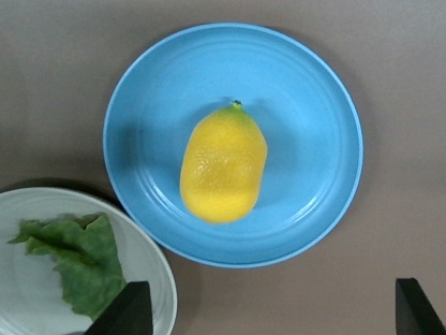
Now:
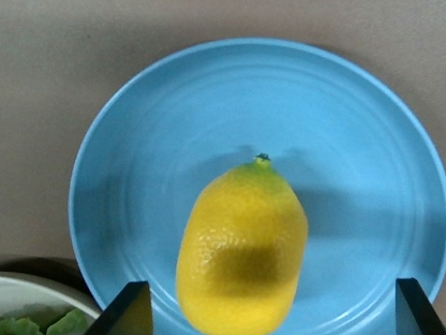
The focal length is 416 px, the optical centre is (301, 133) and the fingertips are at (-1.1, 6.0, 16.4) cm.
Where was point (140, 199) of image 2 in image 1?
[151, 134]
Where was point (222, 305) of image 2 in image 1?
[211, 194]
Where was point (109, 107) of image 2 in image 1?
[131, 70]
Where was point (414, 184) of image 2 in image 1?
[339, 123]
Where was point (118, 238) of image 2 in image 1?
[135, 162]
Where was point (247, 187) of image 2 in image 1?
[226, 120]
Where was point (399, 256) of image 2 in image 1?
[330, 173]
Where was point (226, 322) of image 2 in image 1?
[214, 205]
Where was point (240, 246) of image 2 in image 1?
[222, 156]
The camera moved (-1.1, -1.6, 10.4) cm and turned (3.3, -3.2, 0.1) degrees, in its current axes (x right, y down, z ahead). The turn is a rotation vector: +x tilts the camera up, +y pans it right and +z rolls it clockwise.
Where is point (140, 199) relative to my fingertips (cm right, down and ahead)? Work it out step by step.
In image 1: (151, 134)
Lens distortion: small
Without the rotation = (151, 134) rotated by (-3.3, 3.2, -0.1) degrees = (177, 158)
Parallax in y = 158 - 199 = -41 px
Pixels from centre = 158 - 133 = 25 px
Depth = (focal length * move down - pixels from centre * move ahead) / parallax = (416 * (-1.6) - 25 * 10.4) / (-41) = (-665.6 - 260) / (-41) = -925.6 / (-41) = 22.6 cm
Right of the camera = (x - centre x) * depth / focal length = (140 - 301) * 22.6 / 416 = -8.7 cm
Down from the camera = (y - centre y) * depth / focal length = (199 - 133) * 22.6 / 416 = 3.6 cm
Offset = (right, down, depth) - fingertips = (-8.7, 3.6, 22.6) - (-1.1, 6.0, 16.4) = (-7.6, -2.4, 6.2) cm
Would closing now pinch that exact spot? no
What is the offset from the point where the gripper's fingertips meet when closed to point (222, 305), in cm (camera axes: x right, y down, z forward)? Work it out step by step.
In image 1: (211, 194)
Lens distortion: small
Without the rotation = (211, 194) rotated by (-3.3, 3.2, -0.1) degrees = (234, 218)
Parallax in y = 218 - 305 = -87 px
Pixels from centre = 218 - 133 = 85 px
Depth = (focal length * move down - pixels from centre * move ahead) / parallax = (416 * (-1.6) - 85 * 10.4) / (-87) = (-665.6 - 884) / (-87) = -1549.6 / (-87) = 17.8 cm
Right of the camera = (x - centre x) * depth / focal length = (222 - 301) * 17.8 / 416 = -3.4 cm
Down from the camera = (y - centre y) * depth / focal length = (305 - 133) * 17.8 / 416 = 7.4 cm
Offset = (right, down, depth) - fingertips = (-3.4, 7.4, 17.8) - (-1.1, 6.0, 16.4) = (-2.3, 1.4, 1.4) cm
Would closing now pinch that exact spot? maybe
